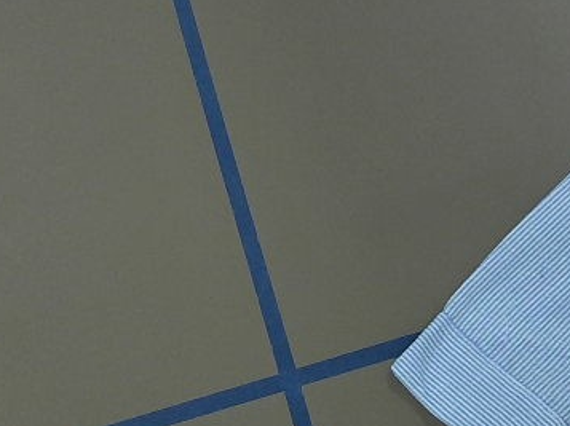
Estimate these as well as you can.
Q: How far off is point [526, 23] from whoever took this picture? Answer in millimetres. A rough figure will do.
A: 448
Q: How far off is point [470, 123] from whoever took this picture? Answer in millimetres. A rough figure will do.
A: 437
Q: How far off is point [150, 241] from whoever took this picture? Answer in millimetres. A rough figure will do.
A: 437
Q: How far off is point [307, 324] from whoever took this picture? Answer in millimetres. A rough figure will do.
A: 419
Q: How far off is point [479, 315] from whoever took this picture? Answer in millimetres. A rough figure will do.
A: 407
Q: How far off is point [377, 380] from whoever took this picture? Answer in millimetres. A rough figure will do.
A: 409
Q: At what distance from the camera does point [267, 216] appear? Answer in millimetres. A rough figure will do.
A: 435
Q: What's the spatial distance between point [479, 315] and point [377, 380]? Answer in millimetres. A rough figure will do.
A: 67
